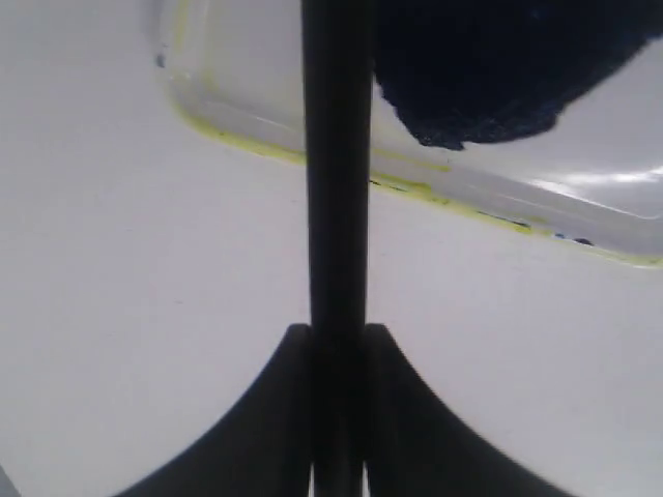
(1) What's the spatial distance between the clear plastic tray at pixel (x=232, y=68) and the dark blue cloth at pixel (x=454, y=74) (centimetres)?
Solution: 10.0 centimetres.
